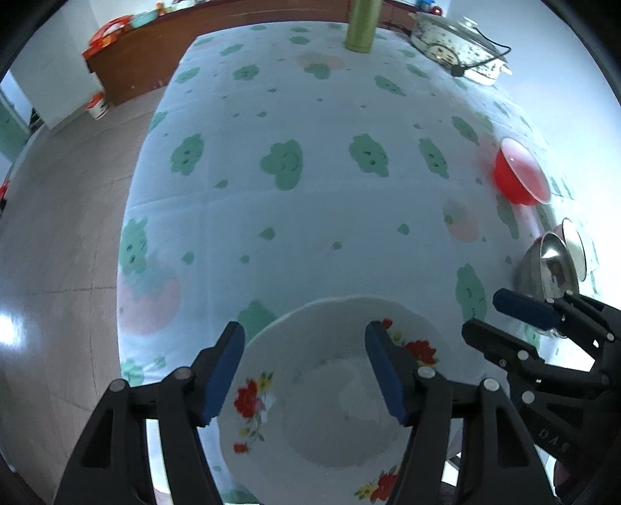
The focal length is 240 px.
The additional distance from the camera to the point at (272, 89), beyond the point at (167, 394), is 215 mm.
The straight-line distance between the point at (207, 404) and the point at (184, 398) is 8 mm.
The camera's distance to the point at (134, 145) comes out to 1282 mm.
